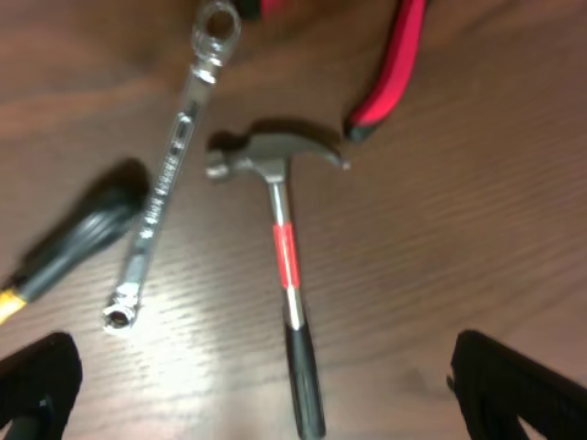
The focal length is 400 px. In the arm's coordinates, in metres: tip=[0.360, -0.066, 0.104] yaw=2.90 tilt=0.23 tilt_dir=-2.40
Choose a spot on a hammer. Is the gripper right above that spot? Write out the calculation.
Hammer: at (263, 154)
Spot straight below the gripper: (231, 233)
Gap right in the picture ~ 0.015 m
Gap up in the picture ~ 0.041 m
Picture right, in the arm's axes = (cos(yaw), sin(yaw)) = (cos(2.90), sin(2.90)) = (-0.971, 0.239)
Picture up, in the arm's axes = (-sin(yaw), cos(yaw)) = (-0.239, -0.971)
Move = gap right * picture right + gap up * picture up = 0.015 * (-0.971, 0.239) + 0.041 * (-0.239, -0.971) = (-0.024, -0.036) m
New position = tip + move = (0.360, -0.066) + (-0.024, -0.036) = (0.336, -0.102) m
Length of the move = sqrt((-0.024)**2 + (-0.036)**2) = 0.043 m
Lined up (within 0.02 m)? 0.043 >= 0.02, so no
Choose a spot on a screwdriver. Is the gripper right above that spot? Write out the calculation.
Screwdriver: at (97, 224)
Spot straight below the gripper: (231, 233)
Gap right in the picture ~ -0.062 m
Gap up in the picture ~ 0.010 m
Picture right, in the arm's axes = (cos(yaw), sin(yaw)) = (cos(2.90), sin(2.90)) = (-0.971, 0.239)
Picture up, in the arm's axes = (-sin(yaw), cos(yaw)) = (-0.239, -0.971)
Move = gap right * picture right + gap up * picture up = -0.062 * (-0.971, 0.239) + 0.010 * (-0.239, -0.971) = (0.058, -0.025) m
New position = tip + move = (0.360, -0.066) + (0.058, -0.025) = (0.418, -0.091) m
Length of the move = sqrt(0.058**2 + (-0.025)**2) = 0.063 m
Lined up (within 0.02 m)? 0.063 >= 0.02, so no
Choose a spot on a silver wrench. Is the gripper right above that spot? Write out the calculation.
Silver wrench: at (214, 47)
Spot straight below the gripper: (231, 233)
Gap right in the picture ~ -0.007 m
Gap up in the picture ~ 0.088 m
Picture right, in the arm's axes = (cos(yaw), sin(yaw)) = (cos(2.90), sin(2.90)) = (-0.971, 0.239)
Picture up, in the arm's axes = (-sin(yaw), cos(yaw)) = (-0.239, -0.971)
Move = gap right * picture right + gap up * picture up = -0.007 * (-0.971, 0.239) + 0.088 * (-0.239, -0.971) = (-0.014, -0.087) m
New position = tip + move = (0.360, -0.066) + (-0.014, -0.087) = (0.346, -0.153) m
Length of the move = sqrt((-0.014)**2 + (-0.087)**2) = 0.088 m
Lined up (within 0.02 m)? 0.088 >= 0.02, so no
